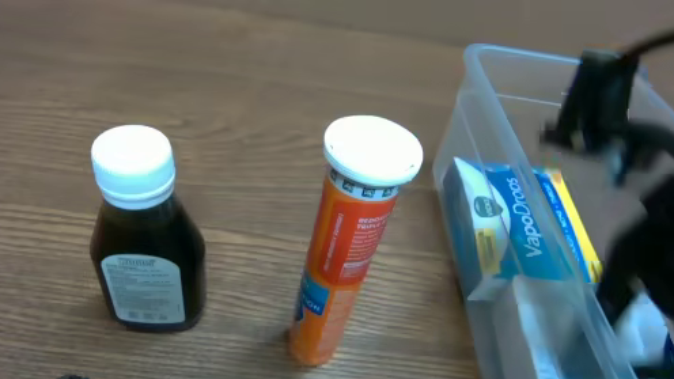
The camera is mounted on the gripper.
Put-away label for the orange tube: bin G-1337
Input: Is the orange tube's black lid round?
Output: The orange tube's lid is round, but it is white, not black.
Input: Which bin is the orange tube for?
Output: Bin G-1337
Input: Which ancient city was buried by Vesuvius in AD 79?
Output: Pompeii was buried when Vesuvius erupted in AD 79.
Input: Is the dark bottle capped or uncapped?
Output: Capped
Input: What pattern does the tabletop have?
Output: Brown wood grain
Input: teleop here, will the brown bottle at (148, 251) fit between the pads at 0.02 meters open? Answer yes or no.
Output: no
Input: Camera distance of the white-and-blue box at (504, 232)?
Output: 0.264 meters
